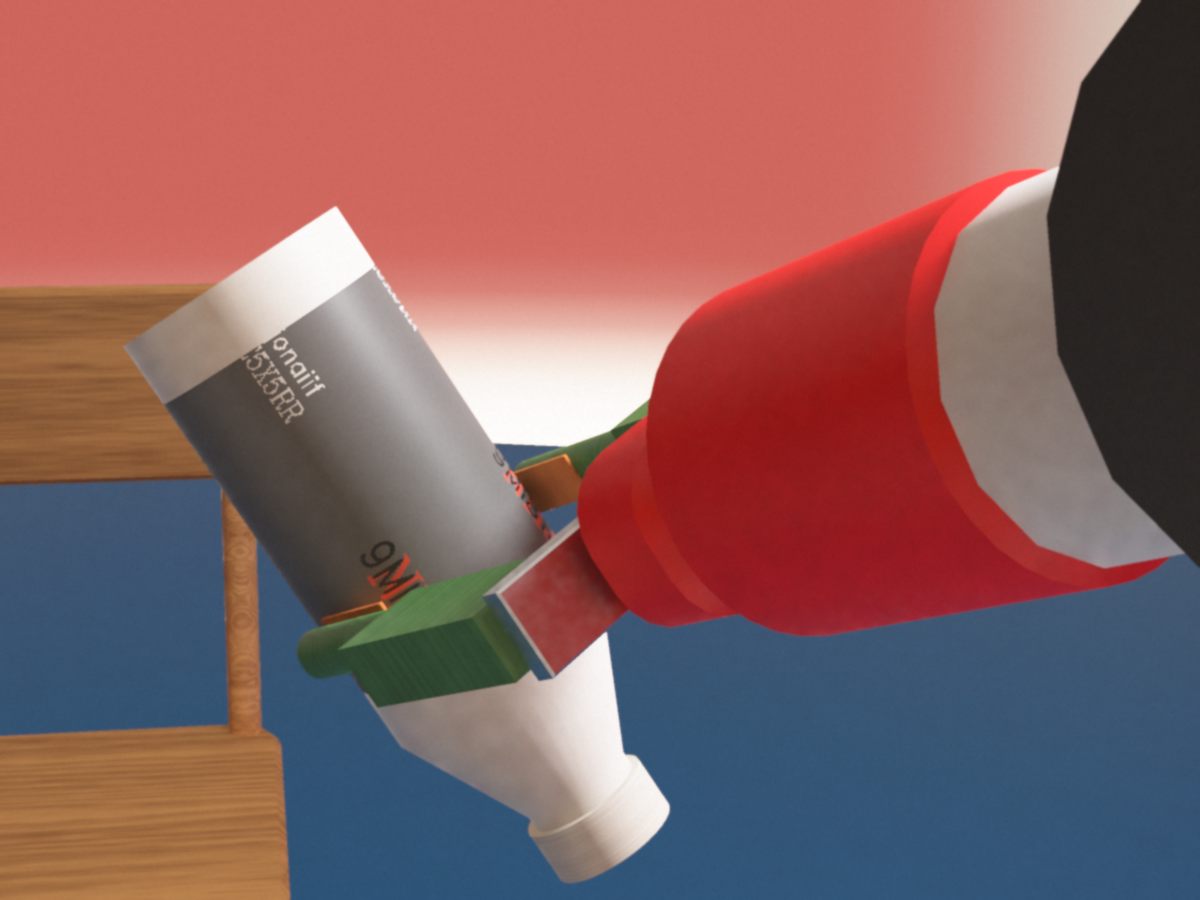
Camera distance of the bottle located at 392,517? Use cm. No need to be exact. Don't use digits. Forty-four centimetres.
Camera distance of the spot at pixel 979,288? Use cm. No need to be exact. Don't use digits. Twenty-seven centimetres.
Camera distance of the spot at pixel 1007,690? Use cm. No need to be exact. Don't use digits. Three hundred fifteen centimetres.
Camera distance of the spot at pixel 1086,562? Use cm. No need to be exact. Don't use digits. Twenty-nine centimetres.
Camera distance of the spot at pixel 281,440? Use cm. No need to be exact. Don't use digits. Forty-three centimetres.
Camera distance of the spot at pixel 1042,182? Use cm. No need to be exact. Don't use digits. Twenty-eight centimetres.
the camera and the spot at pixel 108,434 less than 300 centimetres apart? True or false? True.
